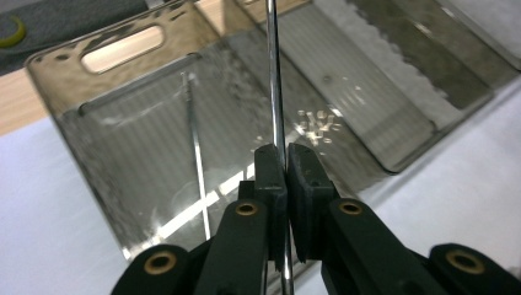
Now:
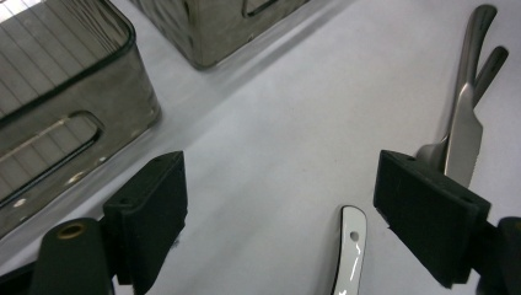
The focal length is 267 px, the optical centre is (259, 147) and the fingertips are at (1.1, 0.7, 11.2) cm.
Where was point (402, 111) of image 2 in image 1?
[492, 237]
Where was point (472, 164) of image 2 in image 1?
out of view
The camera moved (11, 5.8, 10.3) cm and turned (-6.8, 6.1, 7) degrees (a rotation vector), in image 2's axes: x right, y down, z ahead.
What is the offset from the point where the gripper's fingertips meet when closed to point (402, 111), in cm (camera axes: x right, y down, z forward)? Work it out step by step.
In image 1: (492, 237)
Lens distortion: small
Without the rotation = (492, 237) rotated by (6.8, -6.1, -7) degrees = (447, 173)
Shift in y = 173 - 111 = 62 px
Pixels from centre = 173 - 147 = 26 px
Depth = (focal length · move down - pixels from centre · move ahead) / shift = (267 · 5.8 - 26 · 10.3) / 62 = (1548.6 - 267.8) / 62 = 1280.8 / 62 = 20.7 cm
Right of the camera = (x - centre x) · depth / focal length = (402 - 259) · 20.7 / 267 = 11.1 cm
Down from the camera = (y - centre y) · depth / focal length = (111 - 147) · 20.7 / 267 = -2.8 cm
From the fingertips = (right, down, depth) - fingertips = (11.1, -2.8, 20.7) - (1.1, 0.7, 11.2) = (10.0, -3.5, 9.5) cm
Is that point where the fingertips would close? no
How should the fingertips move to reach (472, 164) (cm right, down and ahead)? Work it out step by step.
In image 1: out of view, so can't triangulate
Depth ≈ 18.5 cm
Right of the camera ≈ 15.0 cm
Down from the camera ≈ 1.2 cm
From the fingertips = (right, down, depth) - fingertips = (15.0, 1.2, 18.5) - (1.1, 0.7, 11.2) = (13.9, 0.5, 7.3) cm
Is that point where the fingertips would close? no
